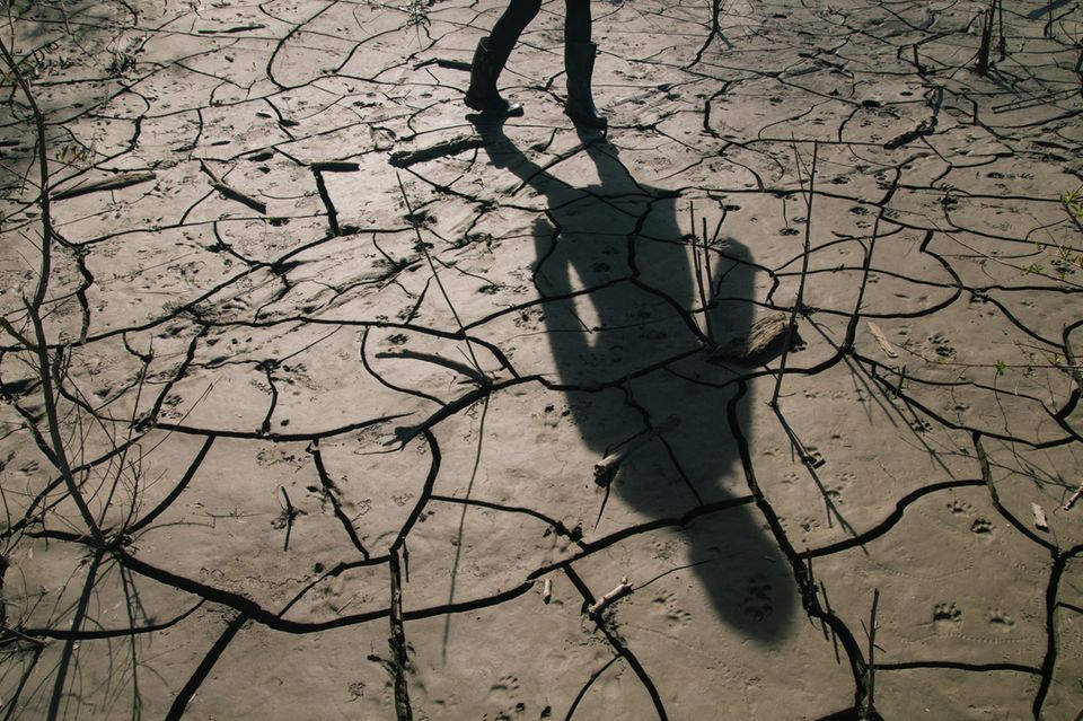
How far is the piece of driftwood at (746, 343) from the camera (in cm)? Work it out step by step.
Endpoints: (713, 359), (789, 318)
Real size: about 27.3 cm
Size in pixels = sqrt((789 - 713)^2 + (359 - 318)^2) = 86 px
Focal length: about 760 px
Distance = focal length * real size / size in pixels = 760 * 27.3 / 86 = 241.3 cm
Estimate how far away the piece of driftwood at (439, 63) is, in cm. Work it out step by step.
Endpoints: (415, 63), (471, 65)
Real size: about 33.1 cm
Size in pixels = sqrt((471 - 415)^2 + (65 - 63)^2) = 56 px
Distance = focal length * real size / size in pixels = 760 * 33.1 / 56 = 449.2 cm
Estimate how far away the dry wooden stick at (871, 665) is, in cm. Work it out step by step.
Endpoints: (873, 590), (867, 720)
Real size: about 24.6 cm
Size in pixels = sqrt((873 - 867)^2 + (720 - 590)^2) = 130 px
Distance = focal length * real size / size in pixels = 760 * 24.6 / 130 = 143.8 cm
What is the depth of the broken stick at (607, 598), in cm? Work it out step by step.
Endpoints: (588, 617), (630, 582)
Real size: about 12.4 cm
Size in pixels = sqrt((630 - 588)^2 + (617 - 582)^2) = 55 px
Distance = focal length * real size / size in pixels = 760 * 12.4 / 55 = 171.3 cm
